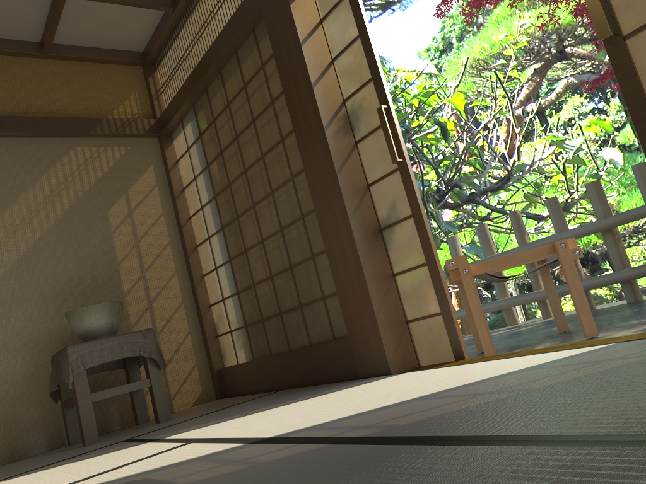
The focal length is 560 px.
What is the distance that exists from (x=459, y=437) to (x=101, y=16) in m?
4.23

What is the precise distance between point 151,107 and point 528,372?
405 cm

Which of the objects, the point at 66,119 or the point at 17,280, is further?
the point at 66,119

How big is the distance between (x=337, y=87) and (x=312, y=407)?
1.74 m

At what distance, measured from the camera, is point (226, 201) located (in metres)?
4.09

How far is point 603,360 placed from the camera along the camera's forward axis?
5.08 feet

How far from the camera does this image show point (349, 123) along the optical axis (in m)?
3.07

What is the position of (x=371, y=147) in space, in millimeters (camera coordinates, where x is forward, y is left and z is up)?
(2967, -256, 500)

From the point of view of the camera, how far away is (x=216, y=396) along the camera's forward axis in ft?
14.4

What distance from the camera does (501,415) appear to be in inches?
47.7

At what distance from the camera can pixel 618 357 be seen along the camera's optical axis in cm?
154

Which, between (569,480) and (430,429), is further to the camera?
(430,429)

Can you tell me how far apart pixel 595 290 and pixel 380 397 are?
22.1 feet

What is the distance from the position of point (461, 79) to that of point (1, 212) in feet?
22.6

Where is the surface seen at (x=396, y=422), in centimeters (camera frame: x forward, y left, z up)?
(145, -19, -47)

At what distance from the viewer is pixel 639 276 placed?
171 inches

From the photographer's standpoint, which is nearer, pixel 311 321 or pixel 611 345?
pixel 611 345

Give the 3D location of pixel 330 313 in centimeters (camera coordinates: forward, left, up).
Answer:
(323, -4, -41)

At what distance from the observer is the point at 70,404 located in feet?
11.4

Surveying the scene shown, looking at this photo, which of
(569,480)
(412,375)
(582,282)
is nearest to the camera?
(569,480)

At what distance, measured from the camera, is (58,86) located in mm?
4387

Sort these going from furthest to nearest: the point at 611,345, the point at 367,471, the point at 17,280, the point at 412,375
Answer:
1. the point at 17,280
2. the point at 412,375
3. the point at 611,345
4. the point at 367,471

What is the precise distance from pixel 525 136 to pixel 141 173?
230 inches
